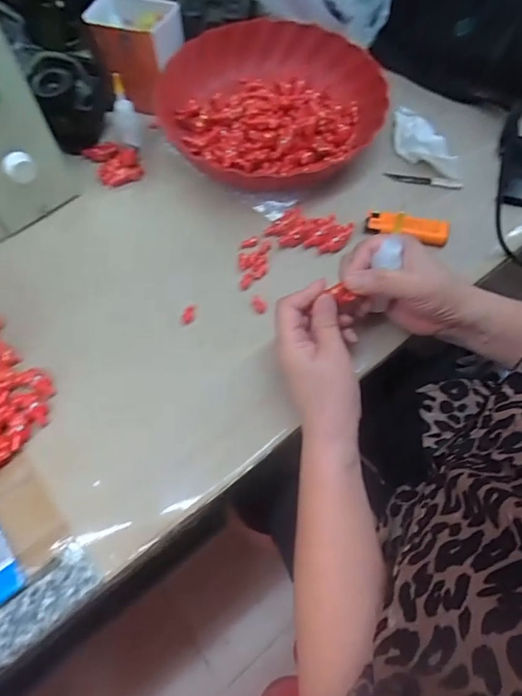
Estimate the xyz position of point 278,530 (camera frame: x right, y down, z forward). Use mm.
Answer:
(20, 210, 546)

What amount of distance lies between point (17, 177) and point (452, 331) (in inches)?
16.53

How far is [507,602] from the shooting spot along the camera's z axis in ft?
0.703

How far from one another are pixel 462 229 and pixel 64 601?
0.514 metres

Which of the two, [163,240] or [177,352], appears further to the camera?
[163,240]

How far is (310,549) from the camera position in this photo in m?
0.343

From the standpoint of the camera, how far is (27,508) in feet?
1.189

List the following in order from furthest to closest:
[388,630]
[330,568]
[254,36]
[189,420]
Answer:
[254,36] → [189,420] → [330,568] → [388,630]

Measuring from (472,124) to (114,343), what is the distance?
1.582 ft

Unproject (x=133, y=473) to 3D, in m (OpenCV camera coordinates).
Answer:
(-0.105, 0.104, 0.394)

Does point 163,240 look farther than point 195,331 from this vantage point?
Yes

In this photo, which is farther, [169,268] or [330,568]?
[169,268]

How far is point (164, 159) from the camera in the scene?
0.531 meters

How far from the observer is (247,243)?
47.9cm

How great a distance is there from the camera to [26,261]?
0.488m

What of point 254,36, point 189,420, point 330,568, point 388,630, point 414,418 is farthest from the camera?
point 254,36

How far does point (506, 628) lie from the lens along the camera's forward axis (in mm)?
203

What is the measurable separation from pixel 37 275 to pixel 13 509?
23.4cm

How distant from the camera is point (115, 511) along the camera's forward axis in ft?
1.234

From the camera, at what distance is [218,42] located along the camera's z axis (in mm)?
567

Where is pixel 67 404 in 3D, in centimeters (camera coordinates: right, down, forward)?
(-16.9, 4.9, 41.4)

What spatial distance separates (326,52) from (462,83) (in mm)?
168

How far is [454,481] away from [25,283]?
0.431m
